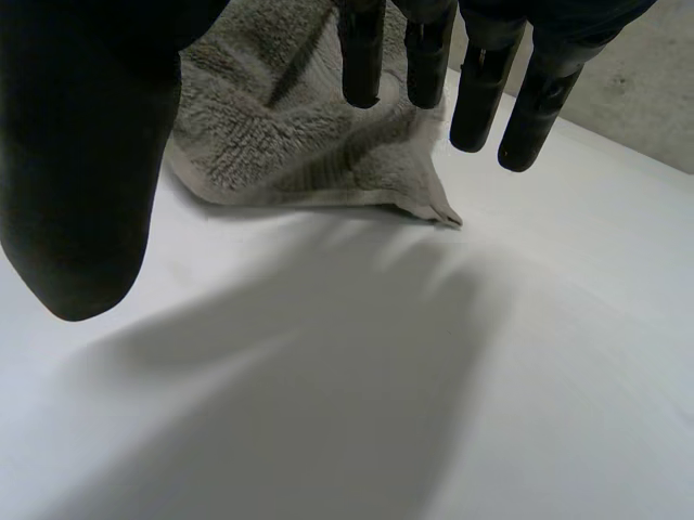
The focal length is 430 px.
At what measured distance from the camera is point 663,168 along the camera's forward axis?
602 millimetres

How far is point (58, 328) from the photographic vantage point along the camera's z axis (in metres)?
0.288

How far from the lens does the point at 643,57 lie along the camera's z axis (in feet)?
1.955

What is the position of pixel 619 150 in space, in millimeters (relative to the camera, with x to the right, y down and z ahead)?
(406, -156, 621)

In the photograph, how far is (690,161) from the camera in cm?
60.3

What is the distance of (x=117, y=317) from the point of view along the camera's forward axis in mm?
301

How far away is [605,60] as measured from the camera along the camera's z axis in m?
0.621

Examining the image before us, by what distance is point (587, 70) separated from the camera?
638 mm

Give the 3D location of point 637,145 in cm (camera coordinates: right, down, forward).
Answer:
(43.9, -16.5, 63.1)

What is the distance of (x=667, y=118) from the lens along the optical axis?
0.602m

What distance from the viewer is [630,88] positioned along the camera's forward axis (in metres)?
0.615
